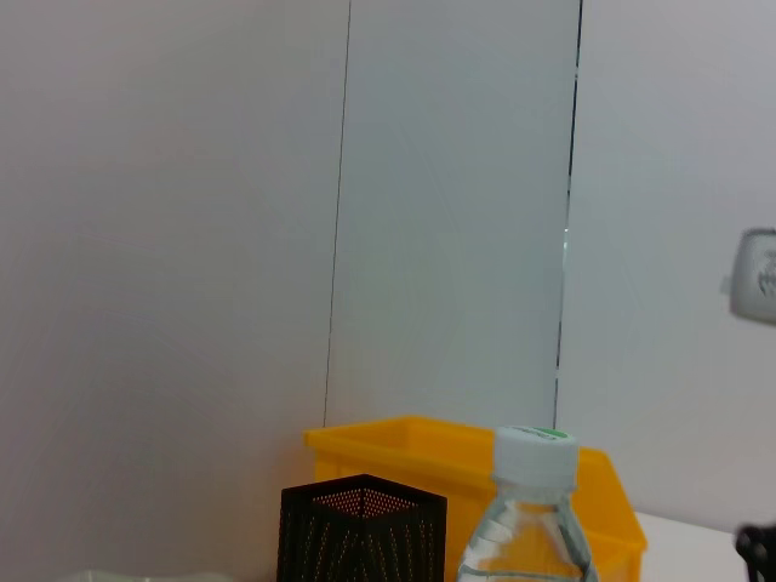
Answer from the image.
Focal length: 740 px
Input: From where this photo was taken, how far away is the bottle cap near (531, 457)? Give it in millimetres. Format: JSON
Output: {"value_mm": 274}
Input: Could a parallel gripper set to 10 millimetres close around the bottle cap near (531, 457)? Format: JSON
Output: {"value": false}
